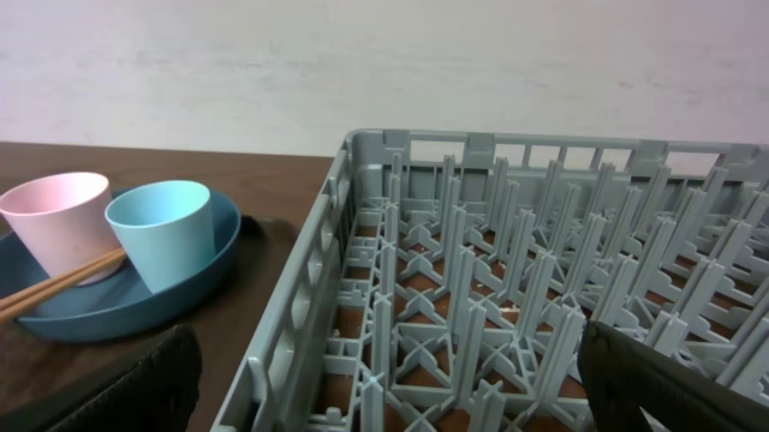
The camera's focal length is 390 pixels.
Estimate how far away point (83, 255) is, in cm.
32.4
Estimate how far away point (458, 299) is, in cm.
28.4
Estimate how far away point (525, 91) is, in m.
0.537
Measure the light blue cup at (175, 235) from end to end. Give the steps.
Real size ≈ 8.7 cm
Edge pixels: (146, 184), (195, 271)
Apparent size = √((195 - 146)² + (271 - 184)²) = 100 px
